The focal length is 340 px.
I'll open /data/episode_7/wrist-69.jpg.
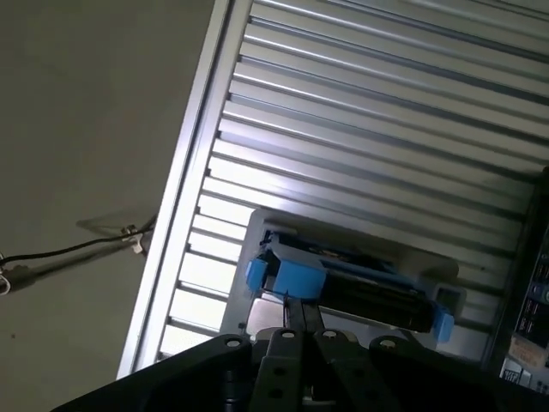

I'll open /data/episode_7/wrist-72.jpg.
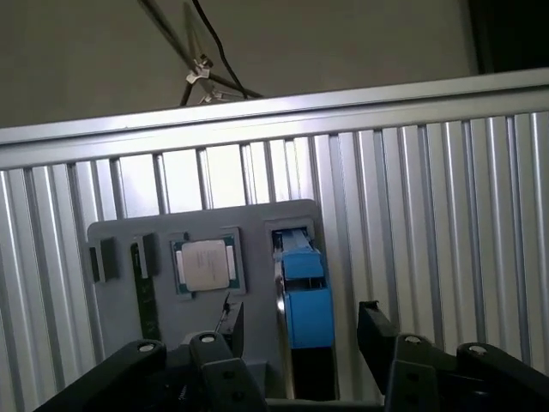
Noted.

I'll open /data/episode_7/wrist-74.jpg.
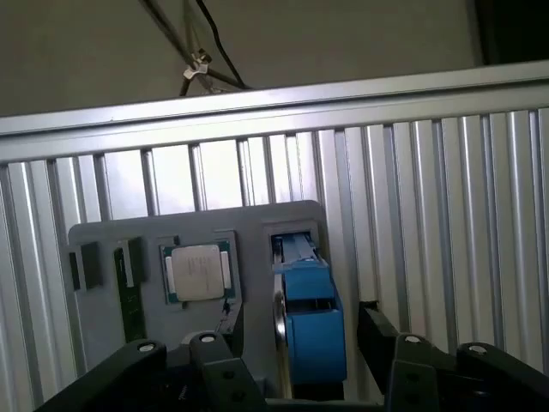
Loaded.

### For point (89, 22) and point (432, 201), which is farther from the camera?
point (89, 22)

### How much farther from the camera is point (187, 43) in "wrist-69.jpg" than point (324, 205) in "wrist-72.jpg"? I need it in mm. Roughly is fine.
769 mm

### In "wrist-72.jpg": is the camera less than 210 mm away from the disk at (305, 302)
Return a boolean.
true

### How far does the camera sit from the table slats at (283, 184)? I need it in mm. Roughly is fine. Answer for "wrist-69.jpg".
roughly 342 mm

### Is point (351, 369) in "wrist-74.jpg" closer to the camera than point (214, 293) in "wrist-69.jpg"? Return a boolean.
true

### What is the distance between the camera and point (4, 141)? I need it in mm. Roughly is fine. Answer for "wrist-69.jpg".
roughly 1093 mm

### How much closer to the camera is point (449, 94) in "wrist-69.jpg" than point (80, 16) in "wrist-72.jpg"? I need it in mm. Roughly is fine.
689 mm

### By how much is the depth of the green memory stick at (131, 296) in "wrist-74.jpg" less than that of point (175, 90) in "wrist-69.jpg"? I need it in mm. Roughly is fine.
816 mm

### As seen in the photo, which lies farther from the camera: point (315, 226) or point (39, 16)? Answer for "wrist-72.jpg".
point (39, 16)

